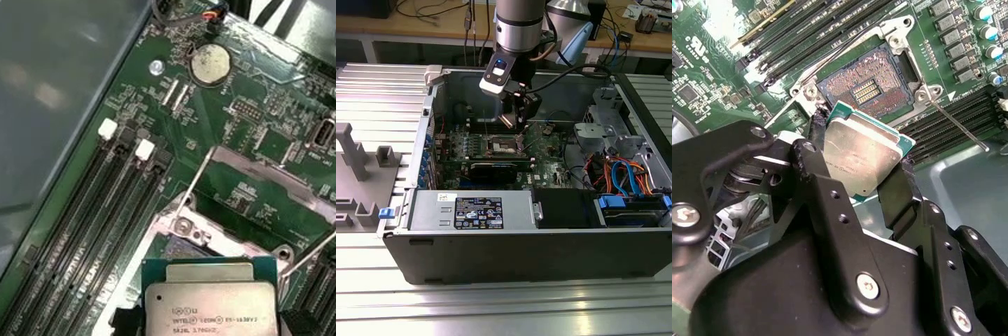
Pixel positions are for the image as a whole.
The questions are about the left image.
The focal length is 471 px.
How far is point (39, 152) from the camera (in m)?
0.204
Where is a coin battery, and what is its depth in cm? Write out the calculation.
Pixel: (212, 64)
Endpoints: (193, 73), (230, 54)
Size in pixels = sqrt((230 - 193)^2 + (73 - 54)^2) = 42 px
Physical size ≈ 2.1 cm
Distance from the camera = focal length * physical size / size in pixels = 471 * 2.1 / 42 = 23.6 cm
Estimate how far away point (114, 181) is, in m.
0.237
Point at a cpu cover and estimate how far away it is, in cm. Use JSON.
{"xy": [278, 177], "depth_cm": 23.7}
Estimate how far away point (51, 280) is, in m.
0.236
